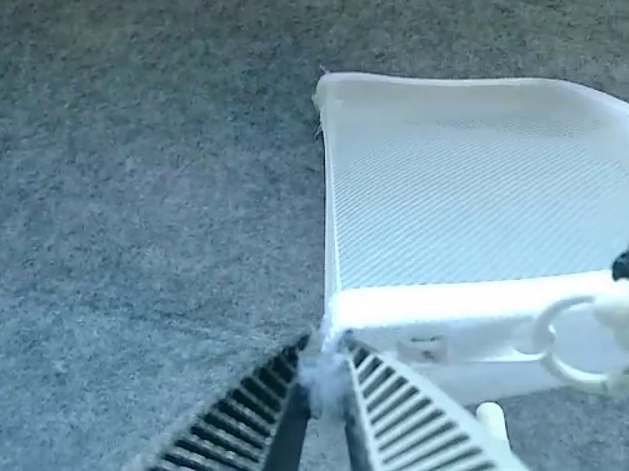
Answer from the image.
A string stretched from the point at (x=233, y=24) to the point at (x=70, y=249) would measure 6.4 inches.
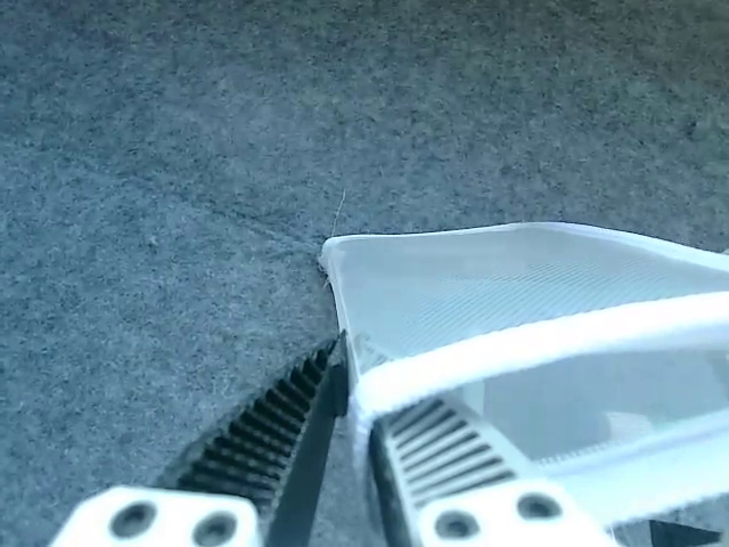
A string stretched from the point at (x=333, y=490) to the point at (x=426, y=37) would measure 11.0 inches.
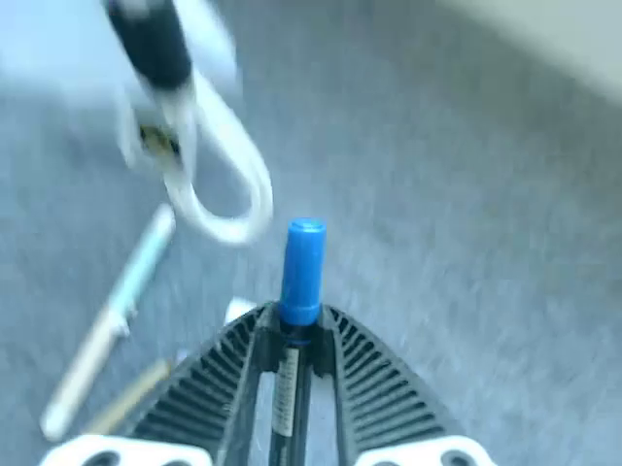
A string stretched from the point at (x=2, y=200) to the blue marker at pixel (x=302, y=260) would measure 10.3 inches.
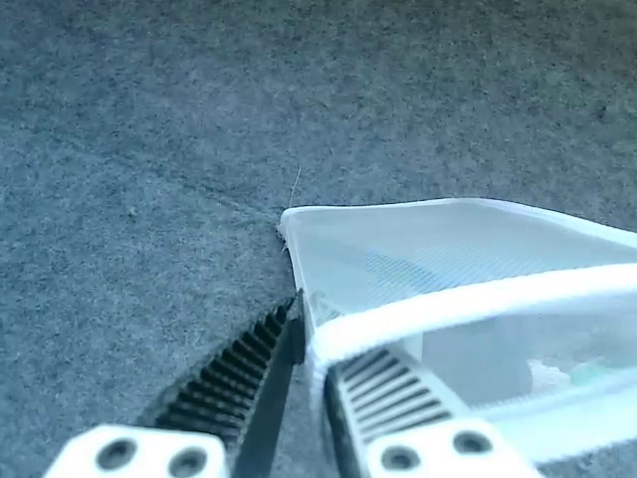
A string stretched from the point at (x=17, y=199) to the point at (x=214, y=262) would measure 5.4 inches.
